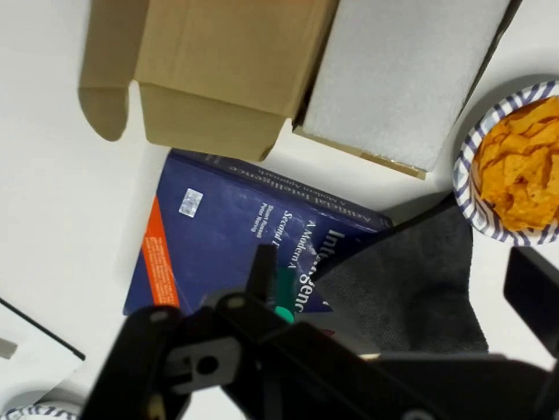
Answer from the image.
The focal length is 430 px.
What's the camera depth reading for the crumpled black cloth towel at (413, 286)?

~39.0 cm

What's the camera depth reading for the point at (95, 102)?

~29.1 cm

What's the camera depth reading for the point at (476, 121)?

~37.5 cm

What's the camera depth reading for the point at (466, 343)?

~36.5 cm

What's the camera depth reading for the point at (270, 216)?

~39.0 cm

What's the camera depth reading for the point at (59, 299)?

~50.3 cm

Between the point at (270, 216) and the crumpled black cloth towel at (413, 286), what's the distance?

~14.8 cm

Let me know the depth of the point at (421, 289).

~39.1 cm

